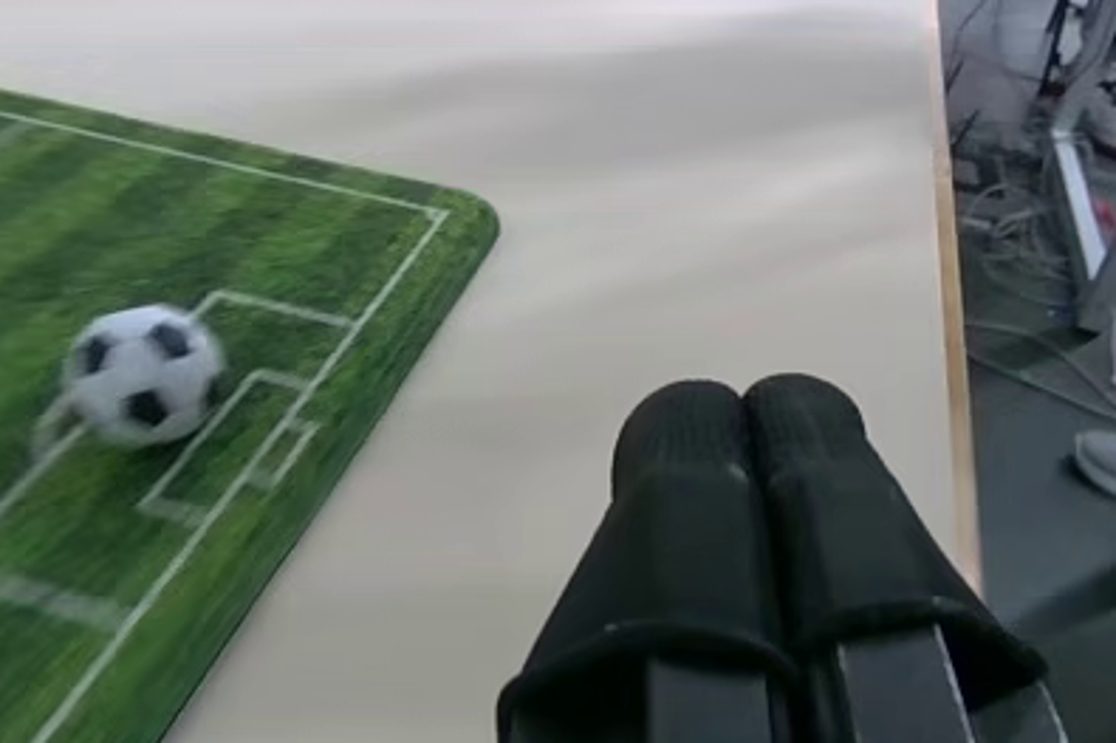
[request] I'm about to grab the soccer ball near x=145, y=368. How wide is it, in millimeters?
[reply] 24
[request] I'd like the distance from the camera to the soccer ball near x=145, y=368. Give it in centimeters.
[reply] 17.1
